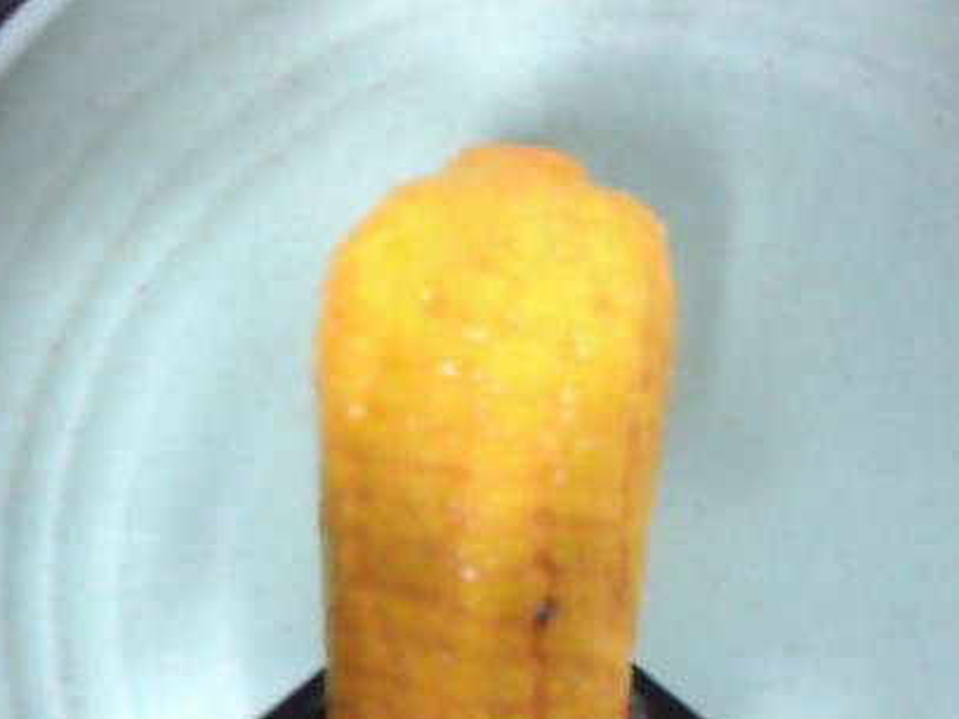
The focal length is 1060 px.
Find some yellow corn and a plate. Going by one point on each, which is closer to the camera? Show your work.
Yellow corn: pixel (495, 324), depth ≈ 10.5 cm
Plate: pixel (920, 147), depth ≈ 13.9 cm
Comparison: 10.5 < 13.9
Closer to the camera: yellow corn
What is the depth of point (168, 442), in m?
0.146
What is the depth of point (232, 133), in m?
0.137
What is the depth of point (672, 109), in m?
0.140
